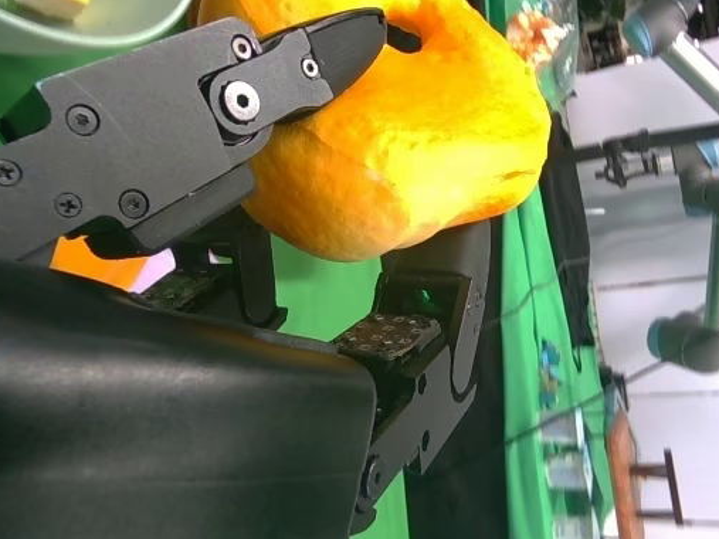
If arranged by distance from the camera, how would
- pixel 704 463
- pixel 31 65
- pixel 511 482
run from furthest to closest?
pixel 704 463 → pixel 511 482 → pixel 31 65

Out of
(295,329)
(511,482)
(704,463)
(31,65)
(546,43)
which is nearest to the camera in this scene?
(31,65)

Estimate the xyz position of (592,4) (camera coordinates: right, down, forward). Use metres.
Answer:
(0.473, -0.539, 1.077)

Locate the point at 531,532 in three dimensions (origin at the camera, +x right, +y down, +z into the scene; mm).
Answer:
(237, 363, 763)

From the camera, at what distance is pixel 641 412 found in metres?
1.734

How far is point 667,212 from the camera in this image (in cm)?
149.5

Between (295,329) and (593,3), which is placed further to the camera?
(593,3)

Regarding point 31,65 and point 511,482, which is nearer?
point 31,65

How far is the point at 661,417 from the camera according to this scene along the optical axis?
1.703 m

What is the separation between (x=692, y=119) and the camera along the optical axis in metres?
1.696

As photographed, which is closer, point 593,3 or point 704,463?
point 593,3

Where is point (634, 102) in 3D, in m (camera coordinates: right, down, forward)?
(0.922, -0.559, 1.784)

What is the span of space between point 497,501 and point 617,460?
0.244 m

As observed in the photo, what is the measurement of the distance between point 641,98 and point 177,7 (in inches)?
73.93

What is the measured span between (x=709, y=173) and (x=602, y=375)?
59.6 centimetres

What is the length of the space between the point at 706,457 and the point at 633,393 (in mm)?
264

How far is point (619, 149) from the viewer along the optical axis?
0.746 metres

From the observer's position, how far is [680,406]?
5.550ft

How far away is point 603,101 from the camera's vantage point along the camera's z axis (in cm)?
183.1

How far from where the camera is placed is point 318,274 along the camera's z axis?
50.1 centimetres

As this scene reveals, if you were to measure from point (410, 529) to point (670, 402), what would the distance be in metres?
1.253

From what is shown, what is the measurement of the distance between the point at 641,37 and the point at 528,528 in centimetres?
122.8

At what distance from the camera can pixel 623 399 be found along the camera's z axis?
1644mm
